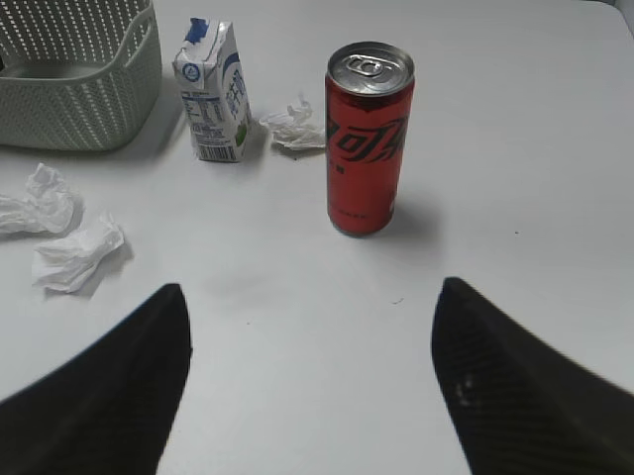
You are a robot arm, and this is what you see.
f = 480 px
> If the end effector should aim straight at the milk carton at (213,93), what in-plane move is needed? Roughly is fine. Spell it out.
Eight centimetres to the left, zero centimetres up.
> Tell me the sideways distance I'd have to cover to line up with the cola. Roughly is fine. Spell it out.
Four centimetres to the right.
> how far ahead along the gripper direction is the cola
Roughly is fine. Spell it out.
Twenty-one centimetres.
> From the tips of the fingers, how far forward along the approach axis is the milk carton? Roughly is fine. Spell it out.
Thirty centimetres.
